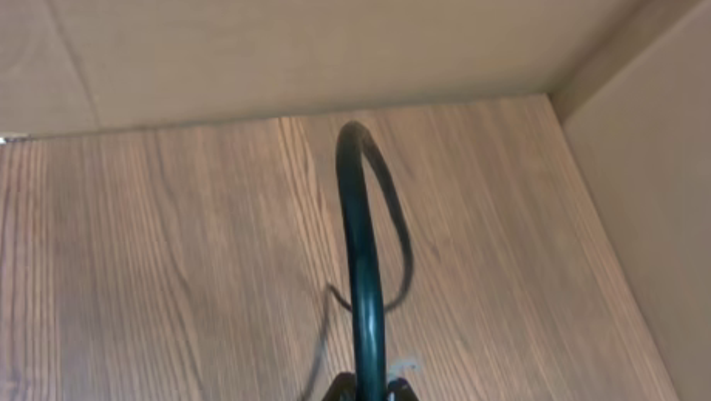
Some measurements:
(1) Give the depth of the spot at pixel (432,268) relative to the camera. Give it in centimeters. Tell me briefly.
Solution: The estimated depth of the spot at pixel (432,268) from the camera is 59.7 cm.
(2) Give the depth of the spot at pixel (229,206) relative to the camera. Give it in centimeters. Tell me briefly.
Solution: The estimated depth of the spot at pixel (229,206) from the camera is 57.2 cm.
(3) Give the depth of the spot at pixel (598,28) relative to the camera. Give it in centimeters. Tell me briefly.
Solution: The estimated depth of the spot at pixel (598,28) from the camera is 64.7 cm.
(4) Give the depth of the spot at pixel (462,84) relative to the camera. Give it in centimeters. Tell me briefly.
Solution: The estimated depth of the spot at pixel (462,84) from the camera is 69.0 cm.
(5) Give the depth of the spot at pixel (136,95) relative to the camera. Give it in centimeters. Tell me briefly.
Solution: The estimated depth of the spot at pixel (136,95) from the camera is 53.6 cm.
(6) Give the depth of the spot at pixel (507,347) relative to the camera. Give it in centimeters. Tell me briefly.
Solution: The estimated depth of the spot at pixel (507,347) from the camera is 57.7 cm.
